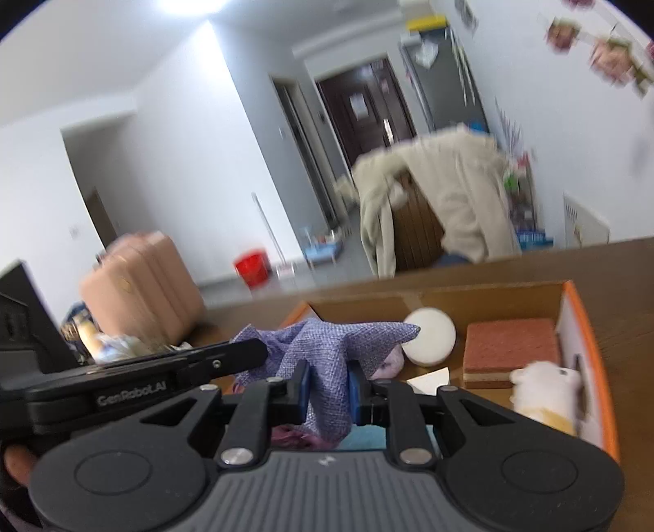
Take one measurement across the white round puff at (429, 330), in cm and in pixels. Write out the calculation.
Real span ≈ 6.3 cm
Edges: (425, 367), (432, 307)
Span in pixels = sqrt((432 - 425)^2 + (367 - 307)^2) = 60 px
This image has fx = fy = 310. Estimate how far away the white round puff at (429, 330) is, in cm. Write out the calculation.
Depth = focal length * real span / span in pixels = 310 * 6.3 / 60 = 32.5 cm
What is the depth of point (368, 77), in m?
3.54
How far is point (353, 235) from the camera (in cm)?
329.7
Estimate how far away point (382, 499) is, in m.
0.04
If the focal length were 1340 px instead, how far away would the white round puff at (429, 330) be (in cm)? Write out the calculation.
Depth = focal length * real span / span in pixels = 1340 * 6.3 / 60 = 140.7 cm
